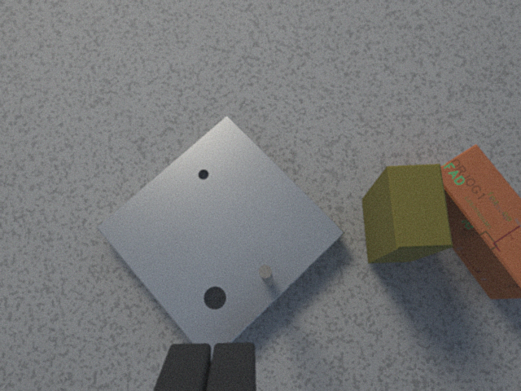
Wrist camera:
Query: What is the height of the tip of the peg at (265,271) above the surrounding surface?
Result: About 5.2 cm
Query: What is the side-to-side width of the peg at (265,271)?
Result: About 0.4 cm
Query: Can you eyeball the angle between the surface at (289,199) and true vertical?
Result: About 90°
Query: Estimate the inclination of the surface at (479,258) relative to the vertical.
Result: About 0°
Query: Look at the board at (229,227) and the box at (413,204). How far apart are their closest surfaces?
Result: About 1.1 cm
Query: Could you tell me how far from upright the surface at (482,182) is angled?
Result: About 90°
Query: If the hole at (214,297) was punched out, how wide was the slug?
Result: About 1.0 cm
